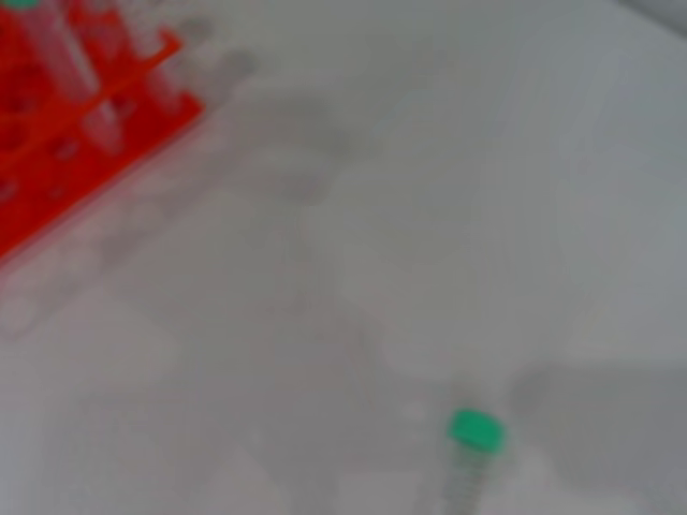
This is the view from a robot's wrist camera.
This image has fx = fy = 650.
distance camera to the spot at pixel <237, 388>	11 in.
distance camera to the spot at pixel <334, 280>	12 in.
distance camera to the spot at pixel <244, 292>	12 in.
distance camera to the spot at pixel <583, 230>	13 in.
distance camera to the spot at pixel <377, 288>	12 in.
